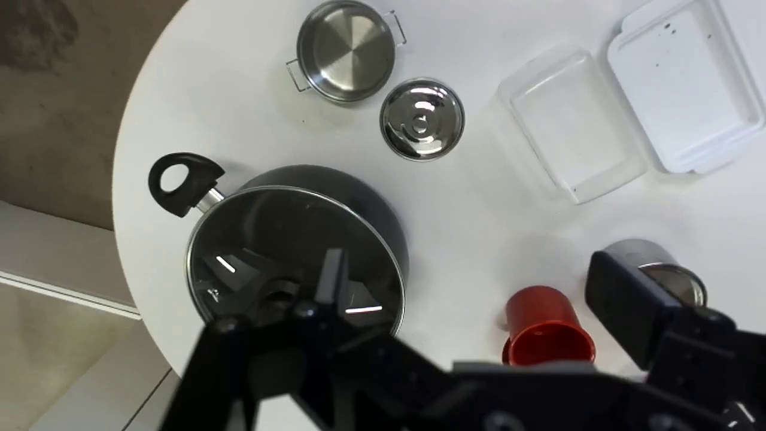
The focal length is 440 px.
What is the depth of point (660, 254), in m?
0.497
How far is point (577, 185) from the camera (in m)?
0.494
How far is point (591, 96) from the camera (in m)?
0.453
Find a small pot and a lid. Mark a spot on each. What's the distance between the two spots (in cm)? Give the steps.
Small pot: at (346, 50), depth ≈ 47.5 cm
Lid: at (422, 119), depth ≈ 49.0 cm
Offset in the image plane ≈ 11.0 cm
Depth offset = 49.0 − 47.5 = 1.5 cm
Distance = √(offset in the image plane² + depth offset²) = √(11.0² + 1.5²) = 11.1 cm
